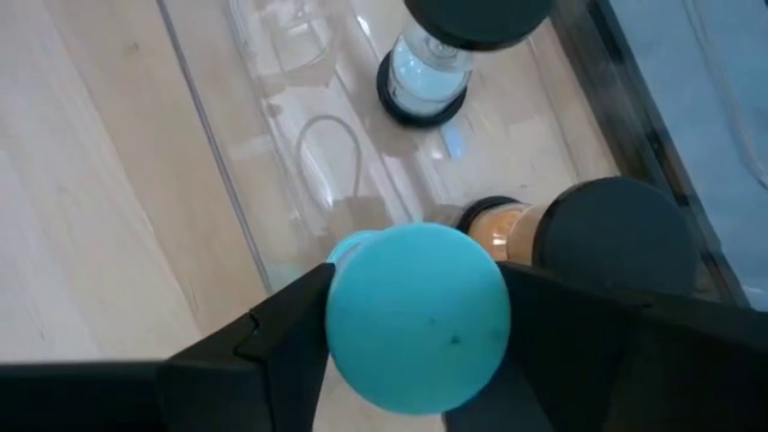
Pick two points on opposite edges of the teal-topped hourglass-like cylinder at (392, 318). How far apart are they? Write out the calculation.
Real span ~ 4.3 cm
Endpoints: (325, 318), (510, 318)
Apparent span = 510 - 325 = 185 px
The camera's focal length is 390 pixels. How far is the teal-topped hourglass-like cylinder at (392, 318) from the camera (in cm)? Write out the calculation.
Distance = focal length * real span / apparent span = 390 * 4.3 / 185 = 9.1 cm
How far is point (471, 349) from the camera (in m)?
0.088
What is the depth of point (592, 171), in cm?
21.5
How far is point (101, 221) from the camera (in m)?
0.194
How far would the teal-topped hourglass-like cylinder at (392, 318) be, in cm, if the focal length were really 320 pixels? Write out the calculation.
Distance = focal length * real span / apparent span = 320 * 4.3 / 185 = 7.4 cm
